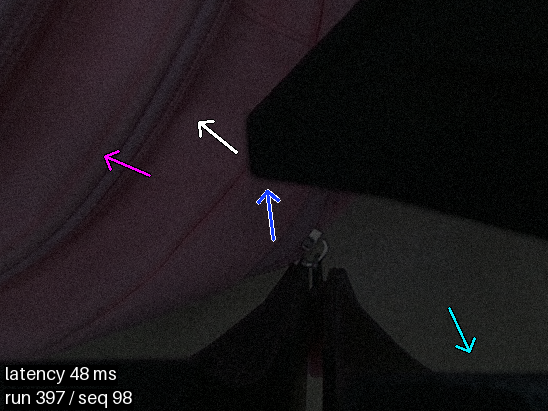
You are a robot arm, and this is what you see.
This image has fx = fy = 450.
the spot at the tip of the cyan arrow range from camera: 0.264 metres.
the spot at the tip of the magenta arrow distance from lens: 0.139 metres.
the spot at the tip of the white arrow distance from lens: 0.145 metres.
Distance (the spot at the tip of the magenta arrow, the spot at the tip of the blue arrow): 0.048 metres.
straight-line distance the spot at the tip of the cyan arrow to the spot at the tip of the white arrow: 0.220 metres.
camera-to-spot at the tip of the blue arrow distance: 0.135 metres.
